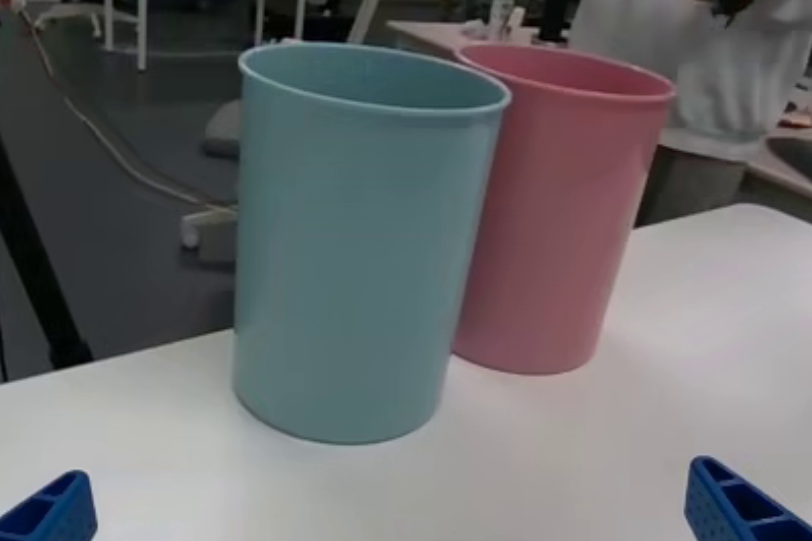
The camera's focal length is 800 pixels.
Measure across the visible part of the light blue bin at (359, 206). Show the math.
Actual size ≈ 23.9 cm
Opposite edges: (366, 443), (375, 50)
Size in the image = √((375 − 366)² + (443 − 50)²) = 393 px
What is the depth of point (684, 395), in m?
0.573
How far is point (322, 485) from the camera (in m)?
0.427
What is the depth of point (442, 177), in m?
0.392
